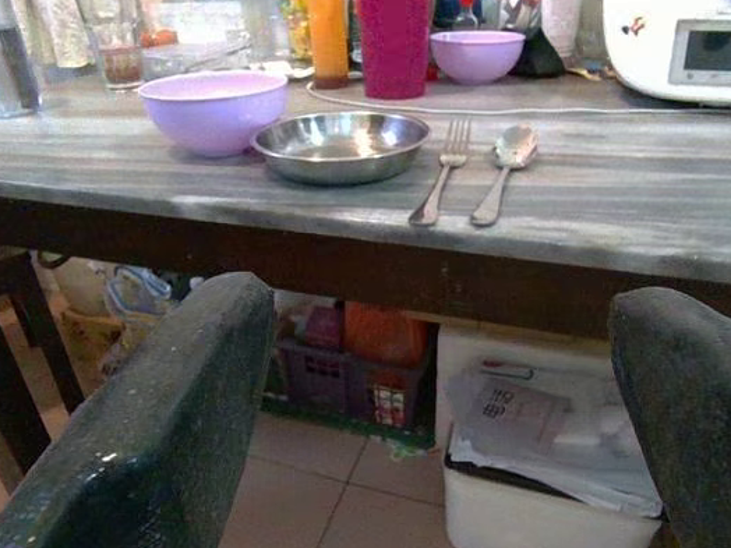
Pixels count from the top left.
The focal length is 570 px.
[INFO] the white appliance at (730,20) / the fork at (445,163) distance (m): 0.43
[INFO] distance from pixel (452,290) to the orange bottle at (327,20) (m): 0.54
[INFO] the steel dish at (341,147) depth (m): 0.56
[INFO] distance camera to the white bin at (550,480) (m): 0.79
